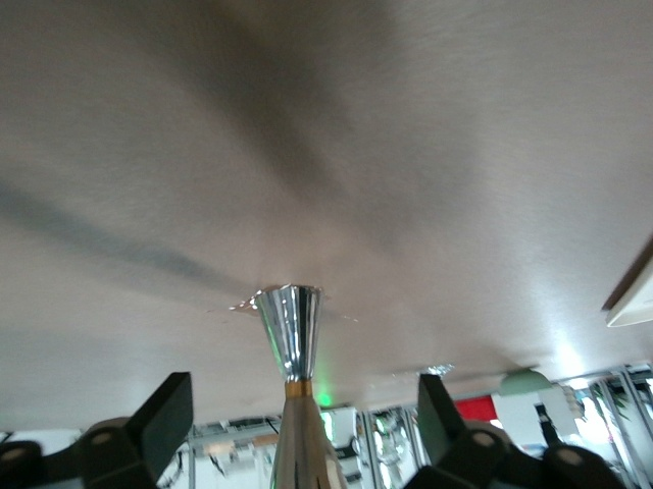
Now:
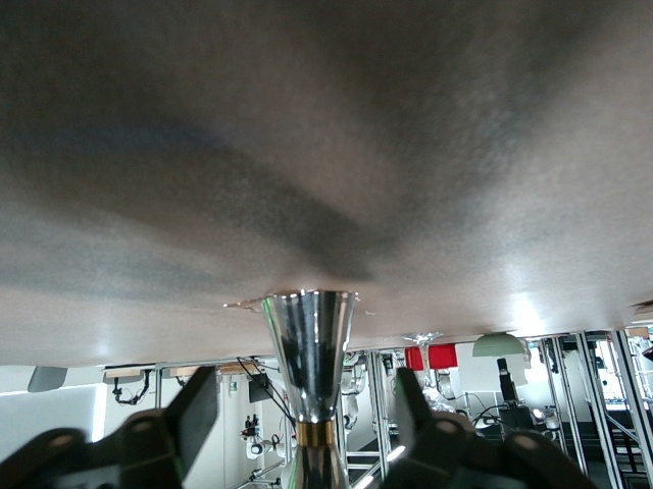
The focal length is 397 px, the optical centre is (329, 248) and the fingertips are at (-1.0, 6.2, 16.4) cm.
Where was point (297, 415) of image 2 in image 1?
[285, 379]
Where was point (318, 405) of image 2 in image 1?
[298, 369]
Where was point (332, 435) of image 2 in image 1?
[310, 389]
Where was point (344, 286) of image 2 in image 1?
[322, 283]
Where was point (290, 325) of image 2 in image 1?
[274, 312]
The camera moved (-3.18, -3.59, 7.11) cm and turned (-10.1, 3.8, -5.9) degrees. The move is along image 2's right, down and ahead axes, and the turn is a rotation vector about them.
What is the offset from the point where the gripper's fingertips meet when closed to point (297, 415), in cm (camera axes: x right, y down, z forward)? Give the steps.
Same point in image 1: (285, 379)
Lens distortion: small
Without the rotation = (285, 379) rotated by (10.1, -3.8, 5.9) degrees = (251, 300)
Parallax in y = 300 - 415 = -115 px
Pixels from centre = 300 - 248 = 52 px
Depth = (focal length · move down - pixels from centre · move ahead) / parallax = (397 · (-3.59) - 52 · 7.11) / (-115) = (-1425.23 - 369.72) / (-115) = -1794.95 / (-115) = 15.6 cm
Right of the camera = (x - centre x) · depth / focal length = (297 - 329) · 15.6 / 397 = -1.3 cm
Down from the camera = (y - centre y) · depth / focal length = (415 - 248) · 15.6 / 397 = 6.6 cm
Offset = (right, down, depth) - fingertips = (-1.3, 6.6, 15.6) - (-1.0, 6.2, 16.4) = (-0.3, 0.4, -0.8) cm
Is that point where the fingertips would close? yes
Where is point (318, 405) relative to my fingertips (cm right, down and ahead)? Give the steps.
Same point in image 1: (298, 369)
Lens distortion: small
Without the rotation = (298, 369) rotated by (10.1, -3.8, 5.9) degrees = (264, 291)
Parallax in y = 291 - 405 = -114 px
Pixels from centre = 291 - 248 = 43 px
Depth = (focal length · move down - pixels from centre · move ahead) / parallax = (397 · (-3.59) - 43 · 7.11) / (-114) = (-1425.23 - 305.73) / (-114) = -1730.96 / (-114) = 15.2 cm
Right of the camera = (x - centre x) · depth / focal length = (318 - 329) · 15.2 / 397 = -0.4 cm
Down from the camera = (y - centre y) · depth / focal length = (405 - 248) · 15.2 / 397 = 6.0 cm
Offset = (right, down, depth) - fingertips = (-0.4, 6.0, 15.2) - (-1.0, 6.2, 16.4) = (0.6, -0.2, -1.2) cm
Is that point where the fingertips would close? yes
